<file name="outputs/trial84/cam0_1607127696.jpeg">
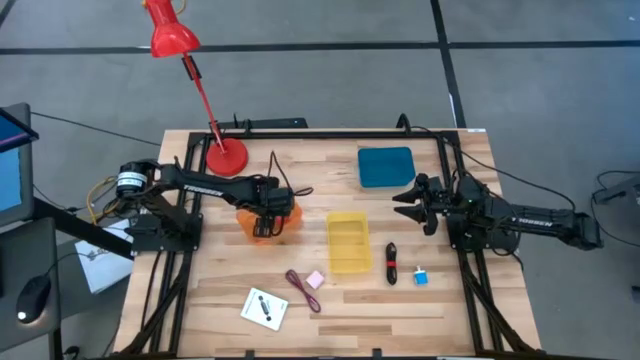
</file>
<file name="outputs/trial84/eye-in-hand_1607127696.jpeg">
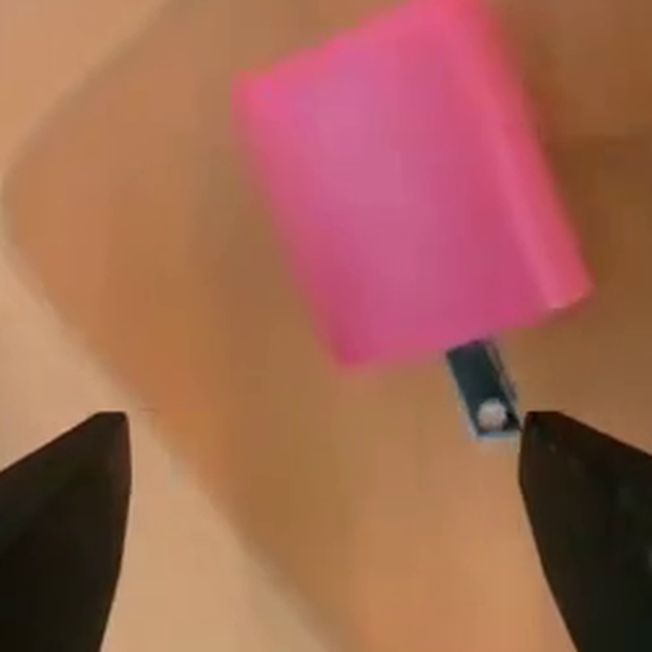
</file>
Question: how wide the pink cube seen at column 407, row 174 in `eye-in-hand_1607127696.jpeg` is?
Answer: ~32 mm

